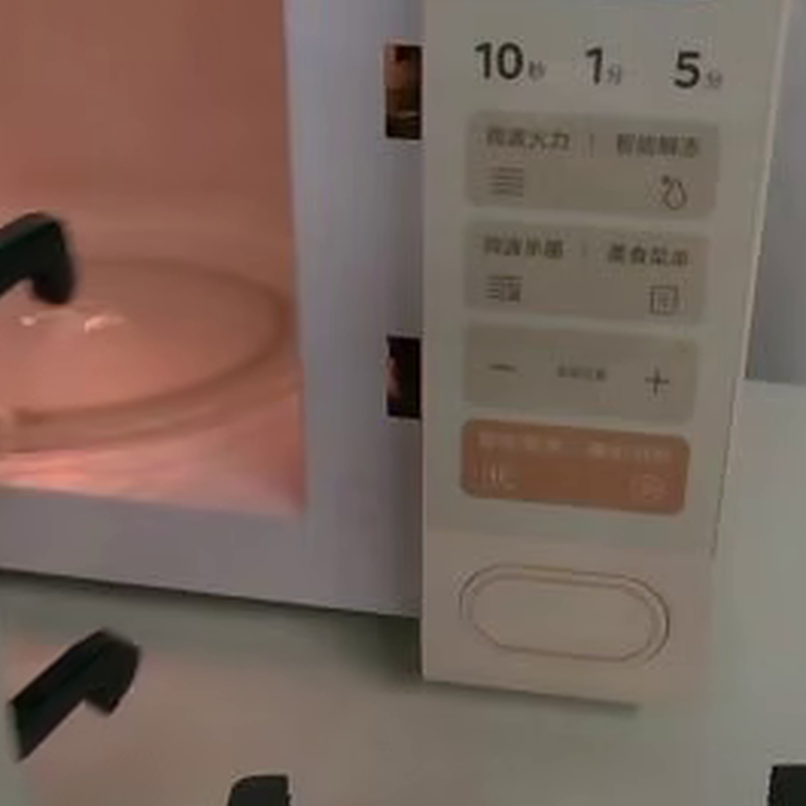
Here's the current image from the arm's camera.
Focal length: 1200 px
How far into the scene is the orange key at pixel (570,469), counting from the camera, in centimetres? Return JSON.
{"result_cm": 31.0}
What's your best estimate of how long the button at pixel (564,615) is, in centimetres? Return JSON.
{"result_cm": 5.7}
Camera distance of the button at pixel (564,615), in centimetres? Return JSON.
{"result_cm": 32.9}
